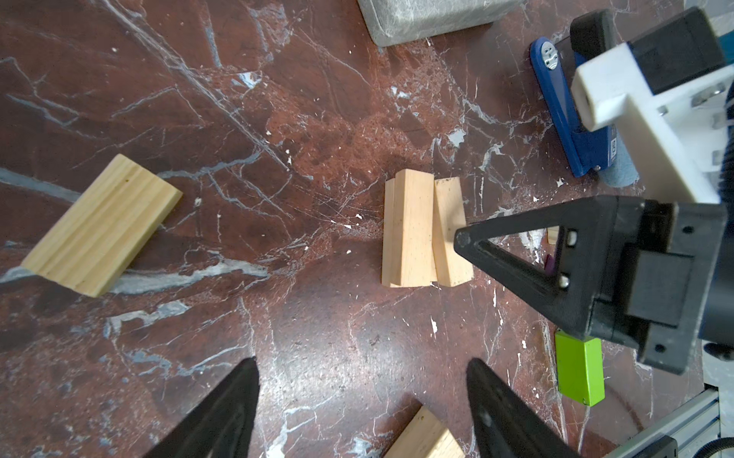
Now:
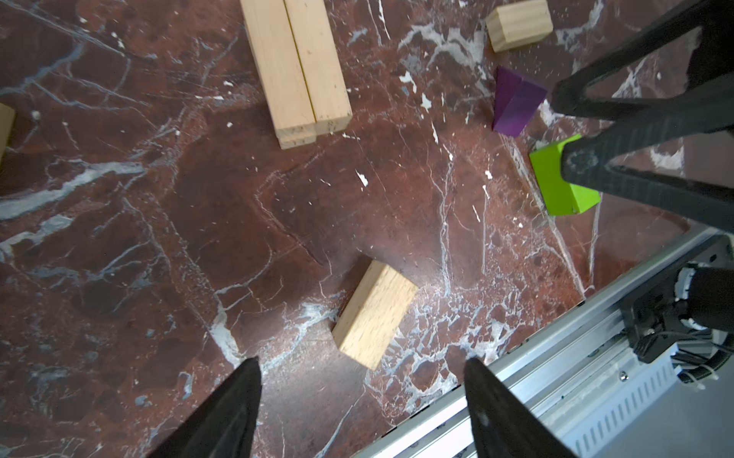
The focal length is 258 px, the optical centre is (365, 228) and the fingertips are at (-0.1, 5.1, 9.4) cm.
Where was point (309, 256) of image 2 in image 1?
[373, 390]
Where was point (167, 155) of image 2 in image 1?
[291, 267]
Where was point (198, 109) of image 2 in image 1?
[329, 232]
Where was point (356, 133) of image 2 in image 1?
[440, 284]
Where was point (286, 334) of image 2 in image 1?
out of view
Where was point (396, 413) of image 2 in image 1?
out of view
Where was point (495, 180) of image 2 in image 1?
[527, 350]
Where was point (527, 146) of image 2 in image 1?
[554, 326]
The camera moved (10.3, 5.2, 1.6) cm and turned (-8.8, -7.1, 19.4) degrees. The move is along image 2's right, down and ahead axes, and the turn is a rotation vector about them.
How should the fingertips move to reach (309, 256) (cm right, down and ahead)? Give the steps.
Match in image 1: (373, 390)
Lens distortion: small
Corrected for the turn = (373, 390) rotated by (8.8, 7.1, -19.4) degrees = (447, 327)
Disparity in x = 447 - 309 = 138 px
Pixels from centre = 447 - 365 = 82 px
Depth = (focal length * move right - pixels from centre * move ahead) / disparity = (258 * 10.3 - 82 * 1.6) / 138 = (2657.4 - 131.2) / 138 = 2526.2 / 138 = 18.3 cm
Right of the camera = (x - centre x) * depth / focal length = (309 - 365) * 18.3 / 258 = -4.0 cm
Down from the camera = (y - centre y) * depth / focal length = (256 - 228) * 18.3 / 258 = 2.0 cm
Offset = (right, down, depth) - fingertips = (-4.0, 2.0, 18.3) - (-0.1, 5.1, 9.4) = (-3.9, -3.1, 8.9) cm
Would the fingertips close on that exact spot? no
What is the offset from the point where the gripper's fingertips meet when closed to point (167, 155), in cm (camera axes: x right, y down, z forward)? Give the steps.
Match in image 1: (291, 267)
Lens distortion: small
Corrected for the turn = (291, 267) rotated by (8.8, 7.1, -19.4) degrees = (335, 243)
Disparity in x = 335 - 167 = 168 px
Pixels from centre = 335 - 365 = -30 px
Depth = (focal length * move right - pixels from centre * move ahead) / disparity = (258 * 10.3 - (-30) * 1.6) / 168 = (2657.4 - (-48)) / 168 = 2705.4 / 168 = 16.1 cm
Right of the camera: about -12.4 cm
Down from the camera: about -4.2 cm
Offset = (right, down, depth) - fingertips = (-12.4, -4.2, 16.1) - (-0.1, 5.1, 9.4) = (-12.3, -9.3, 6.7) cm
Would the fingertips close on that exact spot? no
